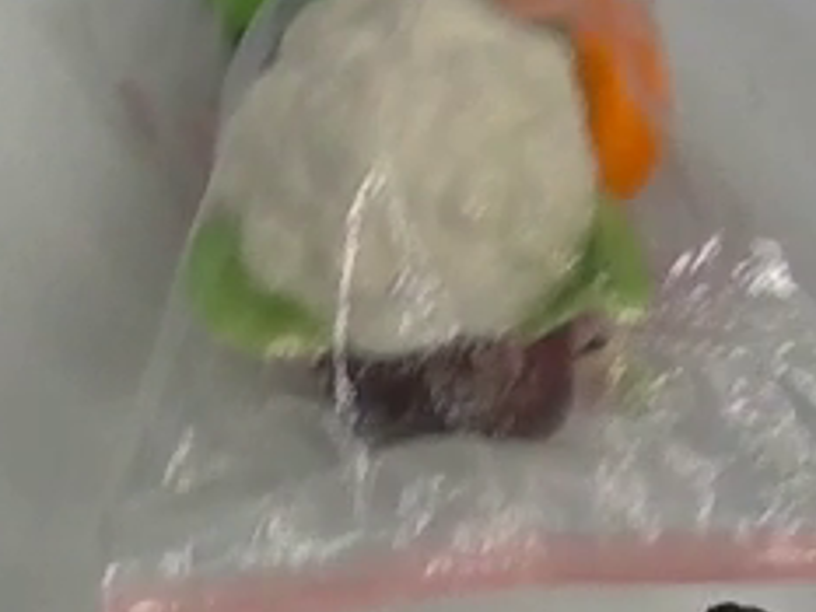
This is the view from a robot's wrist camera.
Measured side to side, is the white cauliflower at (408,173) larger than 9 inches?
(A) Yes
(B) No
B
